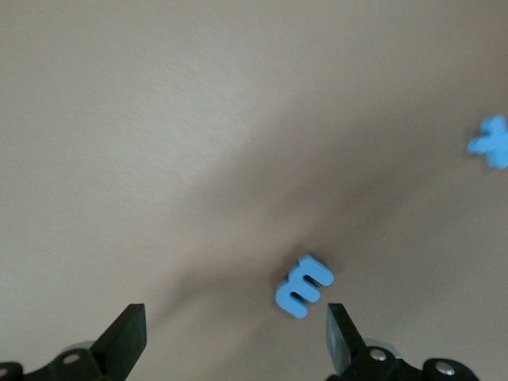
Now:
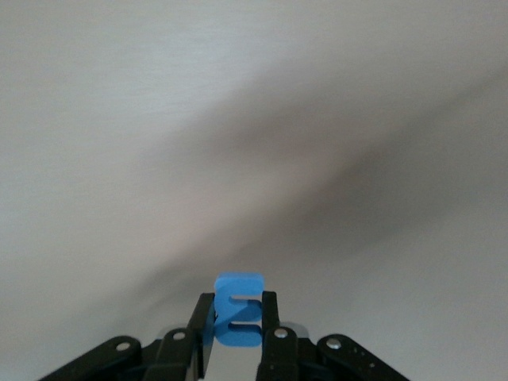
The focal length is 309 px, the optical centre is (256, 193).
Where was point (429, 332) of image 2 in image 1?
[420, 337]
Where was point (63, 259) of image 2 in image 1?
[48, 301]
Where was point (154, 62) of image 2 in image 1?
[115, 108]
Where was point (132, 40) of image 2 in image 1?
[95, 93]
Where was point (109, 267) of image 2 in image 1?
[92, 303]
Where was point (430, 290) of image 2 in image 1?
[410, 291]
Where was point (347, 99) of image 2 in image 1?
[289, 116]
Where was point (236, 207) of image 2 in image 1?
[204, 229]
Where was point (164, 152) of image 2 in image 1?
[132, 186]
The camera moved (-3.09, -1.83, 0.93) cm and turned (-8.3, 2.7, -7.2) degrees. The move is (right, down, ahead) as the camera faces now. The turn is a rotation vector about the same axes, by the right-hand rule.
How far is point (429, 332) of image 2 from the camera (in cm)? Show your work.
Same point in image 1: (420, 337)
Lens distortion: small
With the camera's turn undone = (420, 337) rotated by (8.3, -2.7, 7.2) degrees = (378, 300)
Disparity in x = 378 - 429 = -51 px
Pixels from centre = 378 - 256 = 122 px
Depth = (focal length * move right - pixels from centre * move ahead) / disparity = (309 * (-3.09) - 122 * 0.93) / (-51) = (-954.81 - 113.46) / (-51) = -1068.27 / (-51) = 20.9 cm
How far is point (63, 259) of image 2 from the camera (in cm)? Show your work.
Same point in image 1: (48, 301)
Lens distortion: small
With the camera's turn undone = (48, 301) rotated by (8.3, -2.7, 7.2) degrees = (24, 228)
Disparity in x = 24 - 63 = -39 px
Pixels from centre = 24 - 256 = -232 px
Depth = (focal length * move right - pixels from centre * move ahead) / disparity = (309 * (-3.09) - (-232) * 0.93) / (-39) = (-954.81 - (-215.76)) / (-39) = -739.05 / (-39) = 18.9 cm
